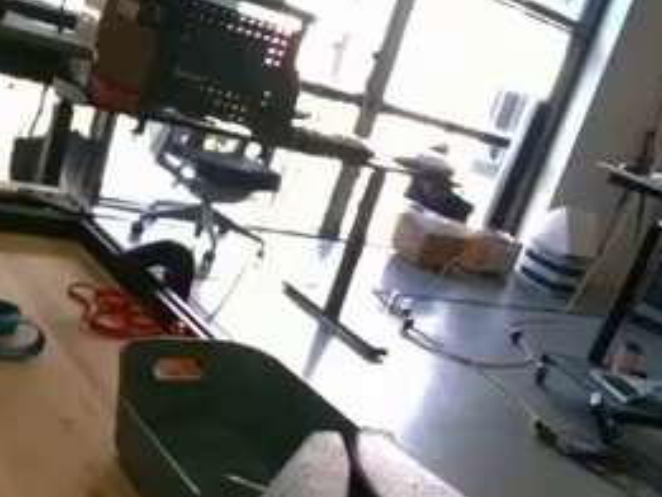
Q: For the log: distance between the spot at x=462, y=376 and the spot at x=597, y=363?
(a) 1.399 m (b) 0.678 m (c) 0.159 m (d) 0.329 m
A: b
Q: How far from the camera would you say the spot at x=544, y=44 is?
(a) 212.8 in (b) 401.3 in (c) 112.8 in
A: a
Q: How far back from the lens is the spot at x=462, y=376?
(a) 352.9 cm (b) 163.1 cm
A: a
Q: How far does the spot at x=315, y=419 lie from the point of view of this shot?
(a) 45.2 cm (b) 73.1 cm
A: a
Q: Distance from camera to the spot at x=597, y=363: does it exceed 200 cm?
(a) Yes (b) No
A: a
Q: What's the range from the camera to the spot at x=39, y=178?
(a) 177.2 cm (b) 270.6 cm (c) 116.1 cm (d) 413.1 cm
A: b
